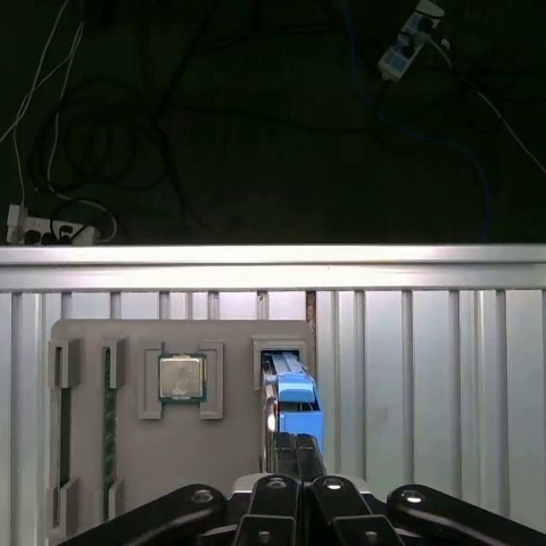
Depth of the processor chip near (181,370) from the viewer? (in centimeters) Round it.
34 centimeters
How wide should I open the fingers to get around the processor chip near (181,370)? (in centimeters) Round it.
3 centimeters
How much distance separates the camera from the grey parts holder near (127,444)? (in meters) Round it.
0.35 meters
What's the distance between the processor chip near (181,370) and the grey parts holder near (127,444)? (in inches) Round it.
3 inches
